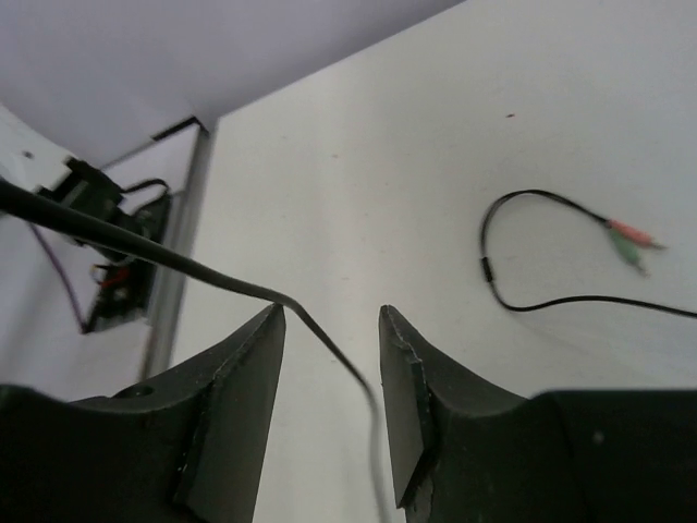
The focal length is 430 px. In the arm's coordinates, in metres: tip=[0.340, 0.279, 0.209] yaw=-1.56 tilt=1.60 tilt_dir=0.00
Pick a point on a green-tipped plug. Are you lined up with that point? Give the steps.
Green-tipped plug: pixel (627, 251)
Where the gripper would land, going straight down: (448, 464)
Gap right in the picture ≈ 0.153 m
Gap up in the picture ≈ 0.128 m
Picture right, in the arm's axes = (cos(yaw), sin(yaw)) = (cos(-1.56), sin(-1.56)) = (0.011, -1.000)
Picture up, in the arm's axes = (-sin(yaw), cos(yaw)) = (1.000, 0.011)
Move = gap right × picture right + gap up × picture up = 0.153 × (0.011, -1.000) + 0.128 × (1.000, 0.011) = (0.130, -0.152) m
New position = tip + move = (0.340, 0.279) + (0.130, -0.152) = (0.470, 0.127) m
Length of the move = √(0.130² + (-0.152)²) = 0.200 m
Lined up (within 0.02 m)? 0.200 ≥ 0.02, so no
